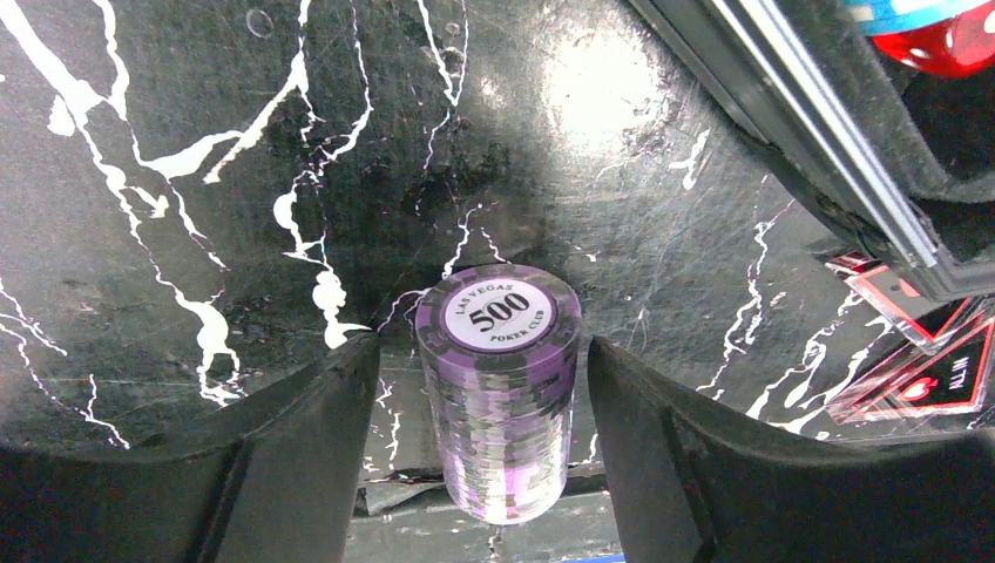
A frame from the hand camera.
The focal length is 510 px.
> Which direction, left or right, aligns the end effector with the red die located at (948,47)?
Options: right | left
right
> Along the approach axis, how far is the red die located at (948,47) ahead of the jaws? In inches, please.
0.5 in
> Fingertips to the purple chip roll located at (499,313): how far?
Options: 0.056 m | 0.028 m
0.028 m
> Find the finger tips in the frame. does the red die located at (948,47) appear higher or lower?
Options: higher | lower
higher
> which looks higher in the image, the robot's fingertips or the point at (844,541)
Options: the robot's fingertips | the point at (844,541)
the robot's fingertips
